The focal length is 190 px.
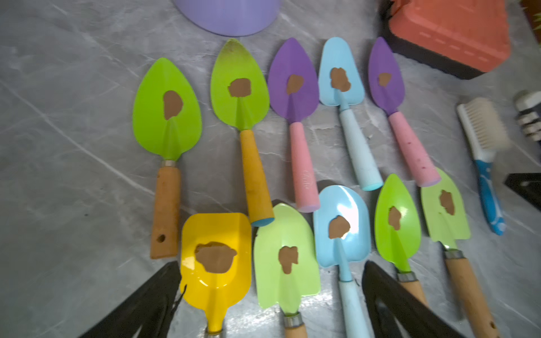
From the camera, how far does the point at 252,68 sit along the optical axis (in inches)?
9.46

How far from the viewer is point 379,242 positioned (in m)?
0.231

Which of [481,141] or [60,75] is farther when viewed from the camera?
[481,141]

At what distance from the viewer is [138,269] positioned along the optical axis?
18.6cm

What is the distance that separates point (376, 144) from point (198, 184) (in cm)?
24.4

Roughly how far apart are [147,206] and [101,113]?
0.111m

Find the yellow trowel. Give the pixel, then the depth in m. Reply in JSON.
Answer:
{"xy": [217, 280], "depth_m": 0.193}

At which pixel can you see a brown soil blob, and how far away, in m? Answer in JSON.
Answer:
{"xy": [215, 257], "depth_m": 0.193}

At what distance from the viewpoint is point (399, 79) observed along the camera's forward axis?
295 mm

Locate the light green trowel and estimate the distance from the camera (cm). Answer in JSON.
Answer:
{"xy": [285, 257], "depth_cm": 21.3}

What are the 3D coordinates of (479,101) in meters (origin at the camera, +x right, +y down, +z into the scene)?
(0.325, -0.095, 0.292)

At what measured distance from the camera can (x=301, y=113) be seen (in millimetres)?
251

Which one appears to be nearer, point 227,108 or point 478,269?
point 227,108

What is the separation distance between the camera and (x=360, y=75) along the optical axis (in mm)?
290

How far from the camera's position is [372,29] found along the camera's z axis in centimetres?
31.6

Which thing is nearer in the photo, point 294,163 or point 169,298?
point 169,298

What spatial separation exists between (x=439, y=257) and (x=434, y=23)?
0.990 feet

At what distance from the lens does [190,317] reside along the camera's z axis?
187mm

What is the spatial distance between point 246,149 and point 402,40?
28.7 cm

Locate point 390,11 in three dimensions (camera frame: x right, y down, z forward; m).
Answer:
(0.188, -0.227, 0.294)
